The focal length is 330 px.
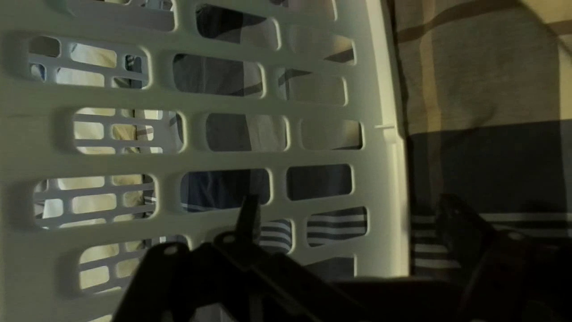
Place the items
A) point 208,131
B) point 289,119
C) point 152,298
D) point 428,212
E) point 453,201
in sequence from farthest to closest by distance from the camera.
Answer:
1. point 208,131
2. point 428,212
3. point 289,119
4. point 453,201
5. point 152,298

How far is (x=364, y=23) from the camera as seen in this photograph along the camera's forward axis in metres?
0.272

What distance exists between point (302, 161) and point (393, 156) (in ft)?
0.265

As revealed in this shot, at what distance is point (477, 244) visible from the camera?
127mm

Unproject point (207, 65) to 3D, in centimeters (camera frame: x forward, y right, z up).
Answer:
(44.8, -11.0, 13.3)

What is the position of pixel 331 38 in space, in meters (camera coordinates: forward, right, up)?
(0.299, 0.040, 0.113)

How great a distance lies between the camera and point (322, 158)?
23.8cm

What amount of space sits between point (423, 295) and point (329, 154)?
0.519 ft

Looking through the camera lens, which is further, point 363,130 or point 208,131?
point 208,131

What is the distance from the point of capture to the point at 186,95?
7.12 inches

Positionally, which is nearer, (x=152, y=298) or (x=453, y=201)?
(x=152, y=298)

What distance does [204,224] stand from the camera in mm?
185

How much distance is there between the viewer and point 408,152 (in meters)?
0.258

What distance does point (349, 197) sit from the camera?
25.1 cm

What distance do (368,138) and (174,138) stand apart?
378 millimetres

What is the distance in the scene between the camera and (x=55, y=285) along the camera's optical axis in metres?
0.147

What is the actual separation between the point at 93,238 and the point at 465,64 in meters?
0.256

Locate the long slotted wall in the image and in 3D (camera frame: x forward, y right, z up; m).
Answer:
[223,160], at (0.193, -0.038, 0.002)
